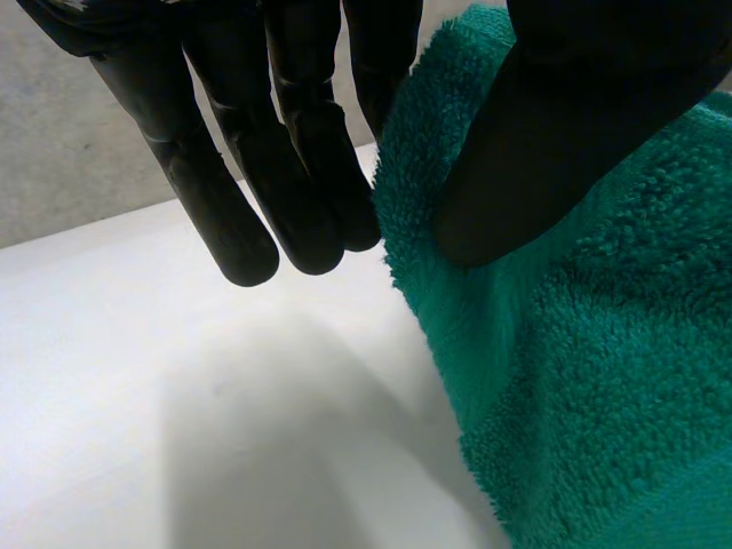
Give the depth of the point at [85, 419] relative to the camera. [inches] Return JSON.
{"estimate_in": 9.3}
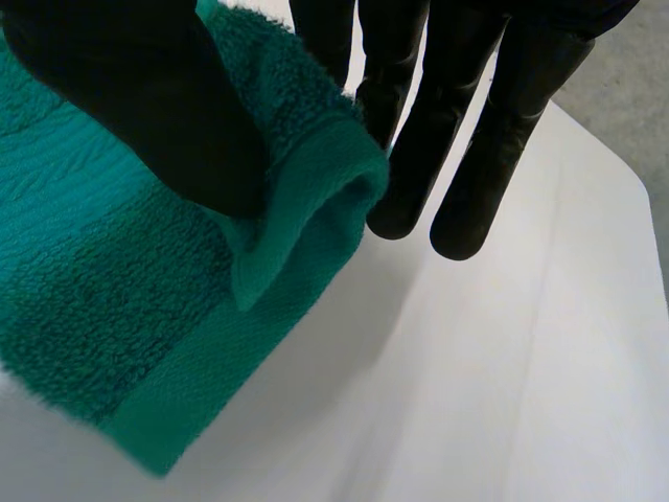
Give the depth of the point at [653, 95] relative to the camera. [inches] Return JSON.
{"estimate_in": 19.2}
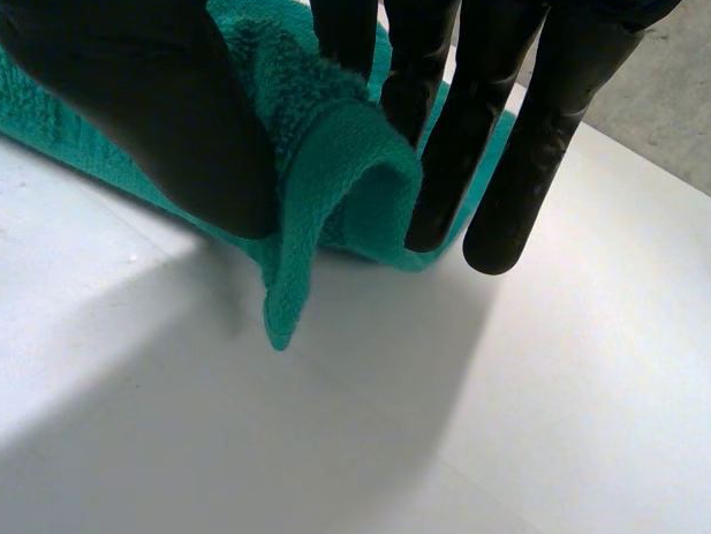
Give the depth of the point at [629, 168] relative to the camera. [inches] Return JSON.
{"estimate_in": 17.7}
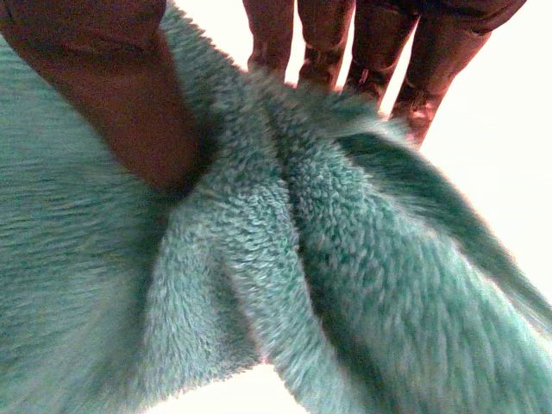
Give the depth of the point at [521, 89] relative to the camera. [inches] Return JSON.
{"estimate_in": 17.1}
